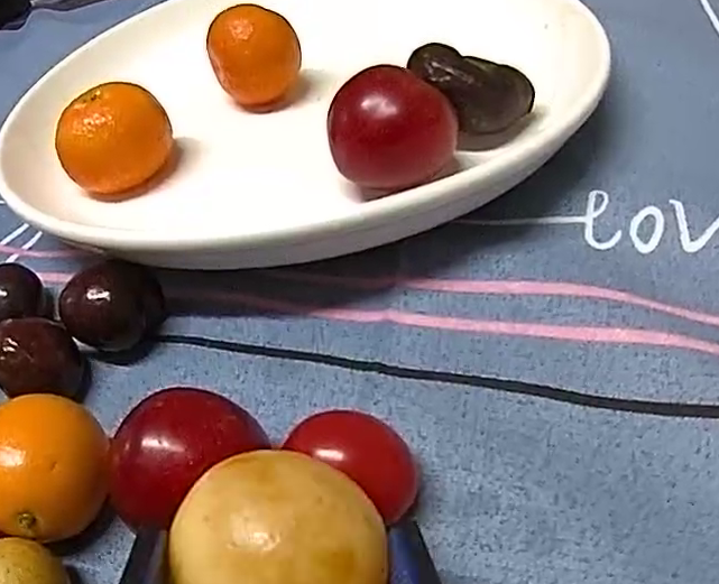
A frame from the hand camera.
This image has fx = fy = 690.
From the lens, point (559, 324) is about 182 millimeters away.
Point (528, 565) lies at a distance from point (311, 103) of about 212 millimeters.
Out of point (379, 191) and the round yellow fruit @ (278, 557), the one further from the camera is point (379, 191).
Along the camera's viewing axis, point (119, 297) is 195 millimeters out.
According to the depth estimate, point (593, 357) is 173 millimeters from the camera.
